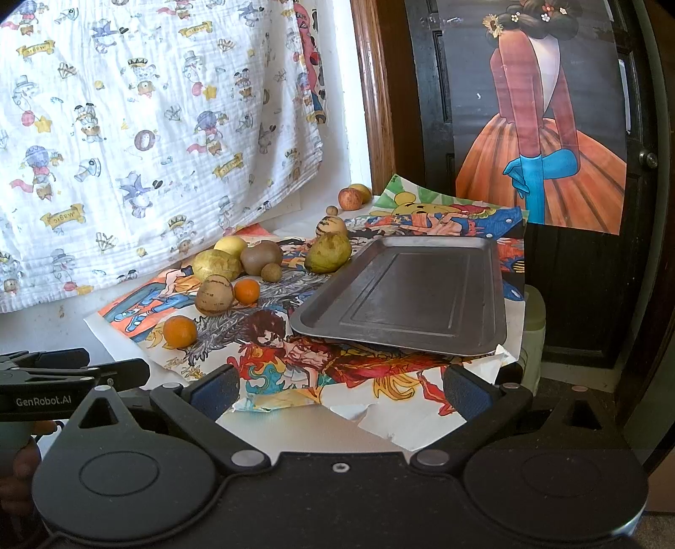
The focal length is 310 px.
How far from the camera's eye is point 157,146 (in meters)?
0.40

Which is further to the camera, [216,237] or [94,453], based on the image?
[216,237]

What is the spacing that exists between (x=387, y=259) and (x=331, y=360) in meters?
0.23

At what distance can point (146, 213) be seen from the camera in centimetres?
41.6

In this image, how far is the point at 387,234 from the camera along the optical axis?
0.58m

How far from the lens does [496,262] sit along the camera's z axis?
37.2 cm

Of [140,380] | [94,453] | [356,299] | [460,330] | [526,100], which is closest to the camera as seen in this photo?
[94,453]

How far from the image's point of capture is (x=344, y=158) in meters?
0.83

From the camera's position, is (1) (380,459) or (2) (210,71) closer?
(1) (380,459)

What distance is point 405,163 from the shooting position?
84.1 centimetres

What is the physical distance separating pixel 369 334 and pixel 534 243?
0.88 m

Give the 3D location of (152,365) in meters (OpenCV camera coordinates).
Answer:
(-0.188, 0.074, 0.268)

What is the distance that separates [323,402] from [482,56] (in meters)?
1.03

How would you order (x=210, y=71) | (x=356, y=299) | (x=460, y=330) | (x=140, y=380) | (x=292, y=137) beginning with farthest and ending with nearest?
(x=292, y=137), (x=210, y=71), (x=356, y=299), (x=460, y=330), (x=140, y=380)

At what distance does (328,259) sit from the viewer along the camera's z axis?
16.57 inches

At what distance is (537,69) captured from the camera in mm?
629

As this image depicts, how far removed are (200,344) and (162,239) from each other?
25.7cm

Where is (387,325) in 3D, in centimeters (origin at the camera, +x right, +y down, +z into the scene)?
(4.6, 3.4, 30.5)

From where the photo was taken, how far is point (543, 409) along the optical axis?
0.07 m

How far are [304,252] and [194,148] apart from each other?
0.877 feet

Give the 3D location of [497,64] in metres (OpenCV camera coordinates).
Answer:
(0.474, -0.685, 0.683)

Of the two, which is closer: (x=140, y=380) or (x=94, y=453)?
(x=94, y=453)

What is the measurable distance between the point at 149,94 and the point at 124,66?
2.97 inches
